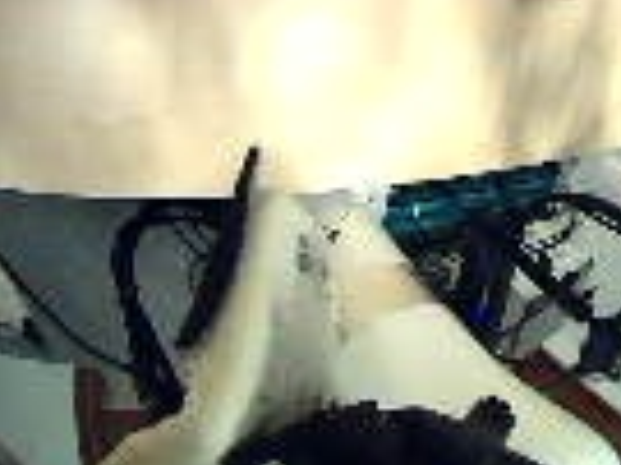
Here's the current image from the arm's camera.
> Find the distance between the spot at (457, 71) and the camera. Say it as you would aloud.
Twenty-six centimetres.
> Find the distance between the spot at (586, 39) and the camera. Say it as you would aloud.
Twenty-seven centimetres.
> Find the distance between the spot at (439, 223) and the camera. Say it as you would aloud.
Forty-five centimetres.
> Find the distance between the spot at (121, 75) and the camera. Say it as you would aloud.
Twenty centimetres.
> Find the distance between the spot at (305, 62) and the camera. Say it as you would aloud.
Twenty-two centimetres.
